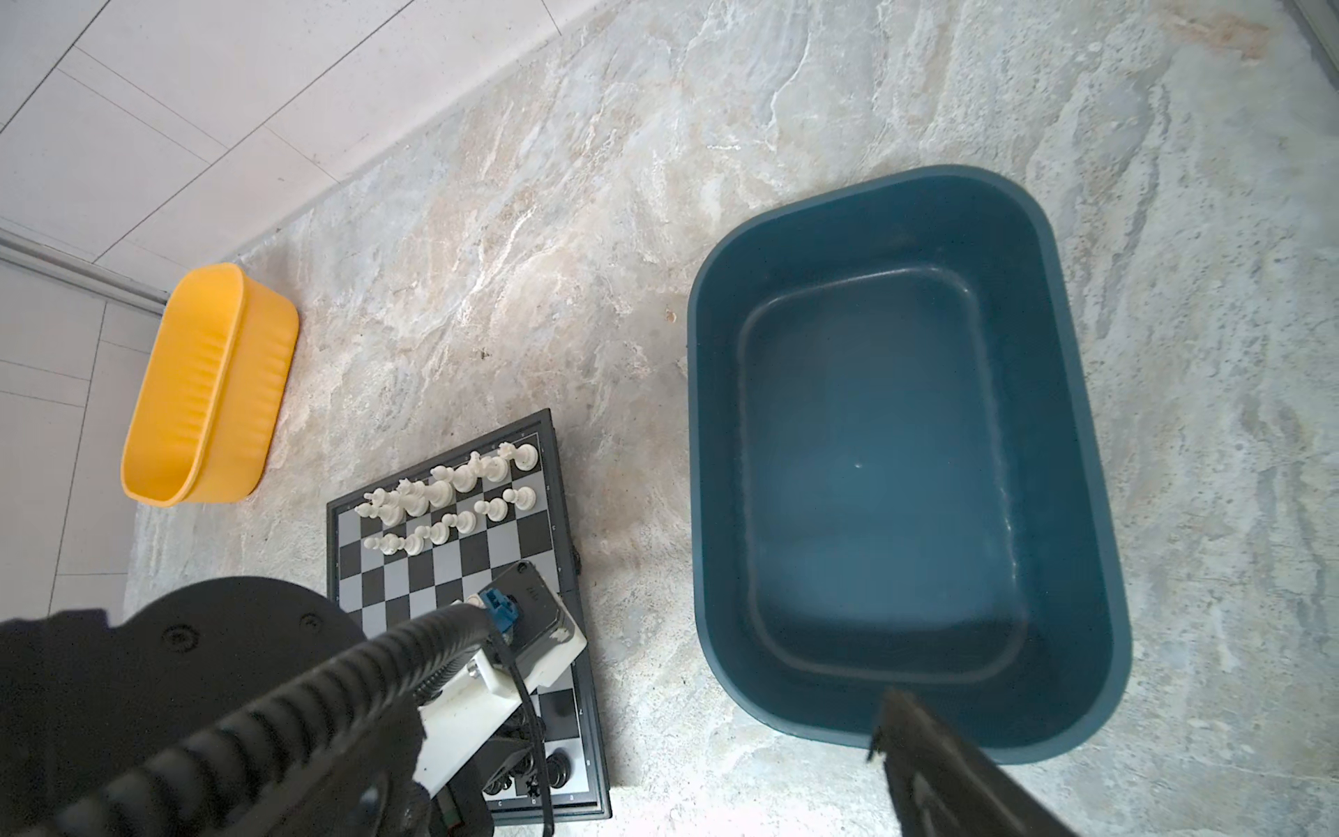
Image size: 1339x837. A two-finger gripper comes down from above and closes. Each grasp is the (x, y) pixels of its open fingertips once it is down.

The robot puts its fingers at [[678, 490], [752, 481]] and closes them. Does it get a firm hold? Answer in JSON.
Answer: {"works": true}

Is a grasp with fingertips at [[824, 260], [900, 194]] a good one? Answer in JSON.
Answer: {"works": false, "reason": "slips"}

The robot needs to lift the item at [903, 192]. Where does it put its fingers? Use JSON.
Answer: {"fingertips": [[672, 460], [758, 455]]}

